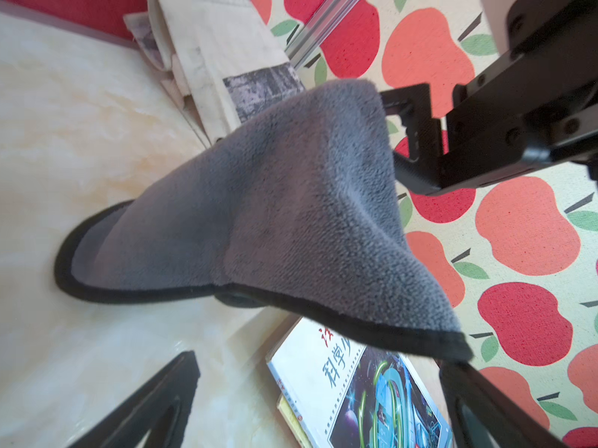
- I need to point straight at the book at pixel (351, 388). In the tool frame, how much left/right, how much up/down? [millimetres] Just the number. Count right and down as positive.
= 34, 176
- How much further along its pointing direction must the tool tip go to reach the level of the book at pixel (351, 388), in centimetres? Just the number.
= 9.6
